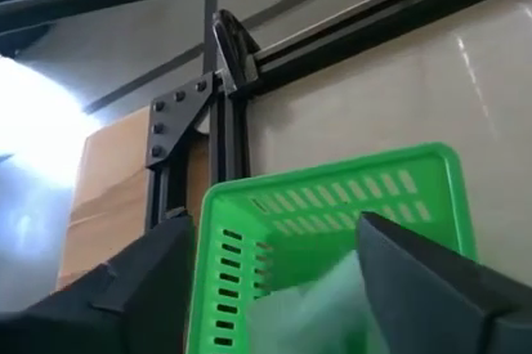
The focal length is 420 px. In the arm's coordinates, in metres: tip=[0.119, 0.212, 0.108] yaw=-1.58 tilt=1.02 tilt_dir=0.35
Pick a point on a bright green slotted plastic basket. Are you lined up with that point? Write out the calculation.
Bright green slotted plastic basket: at (277, 231)
Going straight down, the gripper lands at: (389, 316)
Gap right in the image: about -0.052 m
Gap up in the image: about 0.052 m
Image right, in the arm's axes = (cos(yaw), sin(yaw)) = (cos(-1.58), sin(-1.58)) = (-0.009, -1.000)
Image up, in the arm's axes = (-sin(yaw), cos(yaw)) = (1.000, -0.009)
Move = gap right * image right + gap up * image up = -0.052 * (-0.009, -1.000) + 0.052 * (1.000, -0.009) = (0.052, 0.052) m
Goal = tip + move = (0.119, 0.212) + (0.052, 0.052) = (0.171, 0.264) m
Length of the move = sqrt(0.052^2 + 0.052^2) = 0.074 m
Lined up (within 0.02 m)? 0.074 >= 0.02, so no
